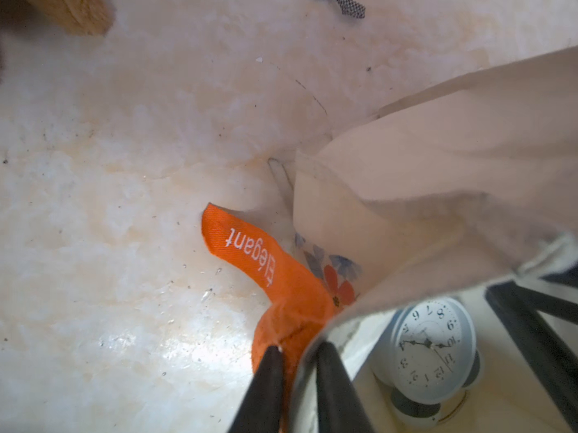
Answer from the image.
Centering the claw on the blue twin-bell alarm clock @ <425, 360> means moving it 13.1 centimeters right and 17.5 centimeters down.
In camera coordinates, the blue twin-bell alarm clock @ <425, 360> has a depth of 28.3 centimeters.
